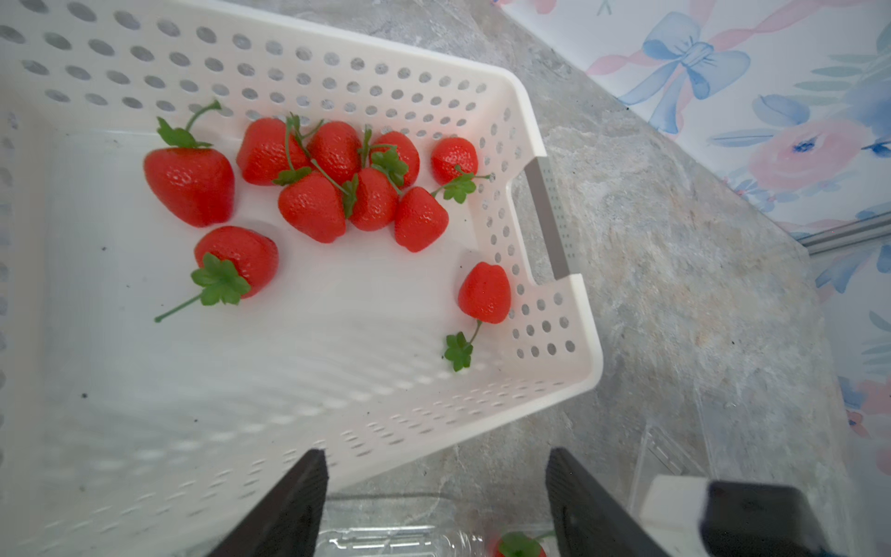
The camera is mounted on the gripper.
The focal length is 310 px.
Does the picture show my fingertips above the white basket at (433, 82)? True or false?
false

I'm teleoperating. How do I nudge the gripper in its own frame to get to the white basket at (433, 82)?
0.3 cm left, 10.7 cm up, 18.3 cm forward

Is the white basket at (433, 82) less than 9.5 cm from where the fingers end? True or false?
false

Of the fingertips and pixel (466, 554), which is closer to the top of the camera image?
the fingertips

